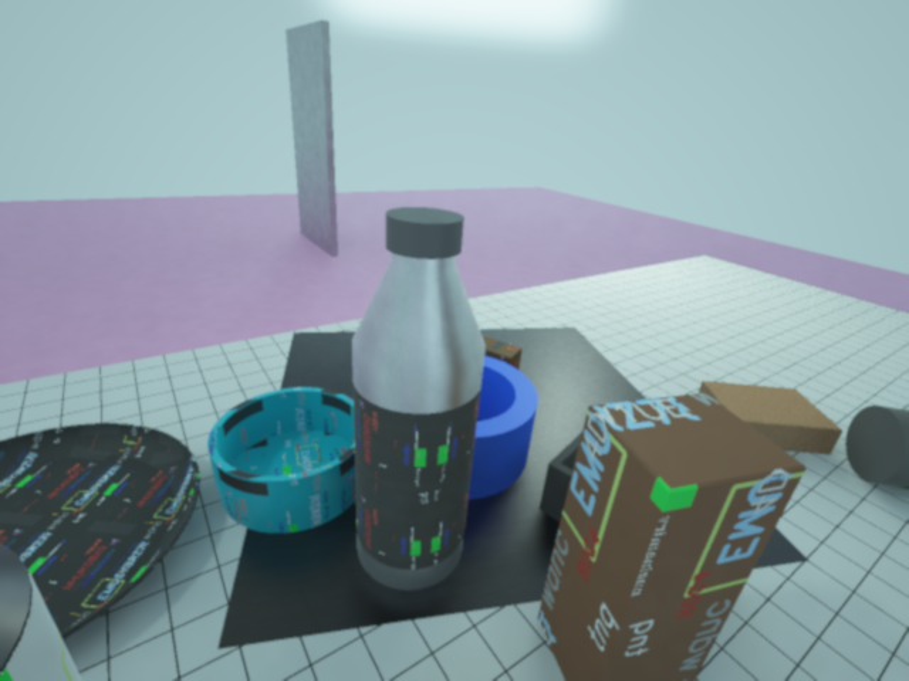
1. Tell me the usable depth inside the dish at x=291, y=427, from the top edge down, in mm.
32
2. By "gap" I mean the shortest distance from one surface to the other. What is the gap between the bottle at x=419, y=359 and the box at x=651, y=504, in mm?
47
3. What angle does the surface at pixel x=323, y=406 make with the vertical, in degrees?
1
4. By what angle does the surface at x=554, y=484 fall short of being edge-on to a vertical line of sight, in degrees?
0
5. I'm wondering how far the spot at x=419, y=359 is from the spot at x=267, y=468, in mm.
170
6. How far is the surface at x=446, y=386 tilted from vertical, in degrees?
0
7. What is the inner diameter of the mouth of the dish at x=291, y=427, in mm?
81
